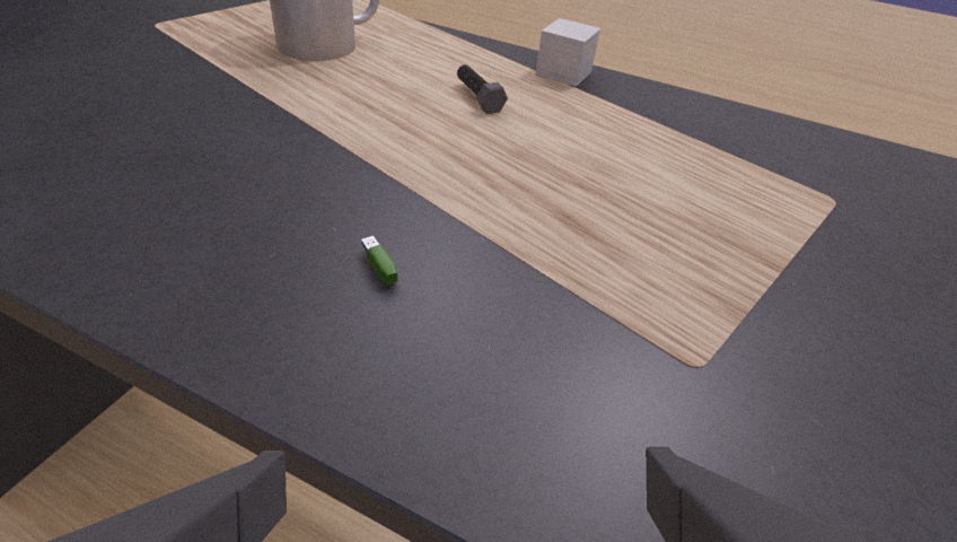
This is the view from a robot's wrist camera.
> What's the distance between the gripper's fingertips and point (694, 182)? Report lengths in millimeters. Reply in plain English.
I estimate 397 millimeters.
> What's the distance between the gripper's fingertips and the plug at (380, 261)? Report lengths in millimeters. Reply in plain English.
I estimate 228 millimeters.
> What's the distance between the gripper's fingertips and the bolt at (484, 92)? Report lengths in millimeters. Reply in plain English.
I estimate 435 millimeters.
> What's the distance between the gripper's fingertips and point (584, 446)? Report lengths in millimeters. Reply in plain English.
I estimate 157 millimeters.
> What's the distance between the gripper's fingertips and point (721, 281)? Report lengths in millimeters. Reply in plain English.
I estimate 295 millimeters.
